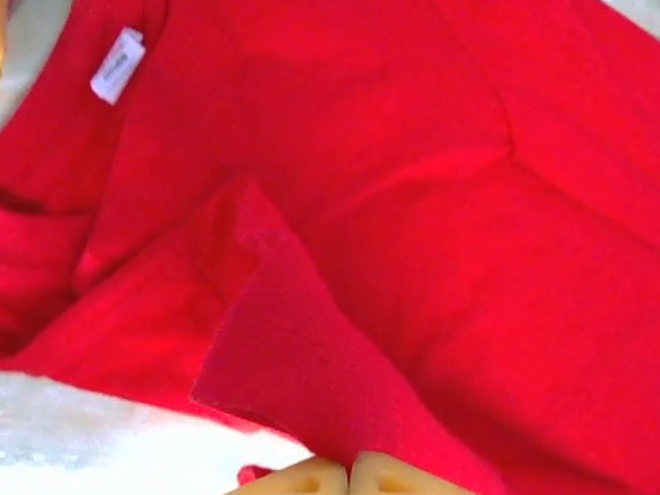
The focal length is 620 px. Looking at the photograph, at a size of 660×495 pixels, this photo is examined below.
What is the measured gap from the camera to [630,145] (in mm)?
362

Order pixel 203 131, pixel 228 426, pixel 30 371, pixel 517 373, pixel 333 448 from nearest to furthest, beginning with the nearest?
1. pixel 333 448
2. pixel 30 371
3. pixel 203 131
4. pixel 228 426
5. pixel 517 373

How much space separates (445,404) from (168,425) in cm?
14.3

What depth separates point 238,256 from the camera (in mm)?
258

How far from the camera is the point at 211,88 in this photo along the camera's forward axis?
26.0cm

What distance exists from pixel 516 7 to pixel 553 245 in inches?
5.20

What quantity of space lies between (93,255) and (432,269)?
16.5 cm

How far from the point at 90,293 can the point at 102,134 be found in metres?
0.063

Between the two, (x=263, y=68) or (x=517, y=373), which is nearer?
(x=263, y=68)

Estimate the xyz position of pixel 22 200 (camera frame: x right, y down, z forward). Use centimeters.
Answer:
(-11.8, -1.8, 23.7)

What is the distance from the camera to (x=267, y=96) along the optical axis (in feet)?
0.888

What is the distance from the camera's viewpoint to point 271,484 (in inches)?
3.11

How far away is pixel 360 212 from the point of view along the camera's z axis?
0.295 m

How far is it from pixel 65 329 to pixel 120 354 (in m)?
0.025

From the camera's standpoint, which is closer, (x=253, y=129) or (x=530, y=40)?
(x=253, y=129)

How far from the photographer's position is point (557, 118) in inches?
13.39

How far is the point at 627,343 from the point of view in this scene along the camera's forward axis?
0.383m

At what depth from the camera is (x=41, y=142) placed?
0.239m

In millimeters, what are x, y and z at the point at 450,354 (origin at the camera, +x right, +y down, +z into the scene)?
(64, 57, 327)

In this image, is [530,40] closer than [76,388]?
No

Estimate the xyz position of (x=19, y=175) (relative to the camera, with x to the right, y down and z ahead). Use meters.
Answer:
(-0.118, -0.028, 0.237)

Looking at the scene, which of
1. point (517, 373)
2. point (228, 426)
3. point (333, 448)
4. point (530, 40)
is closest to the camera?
point (333, 448)

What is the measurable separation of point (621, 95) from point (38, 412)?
0.342m
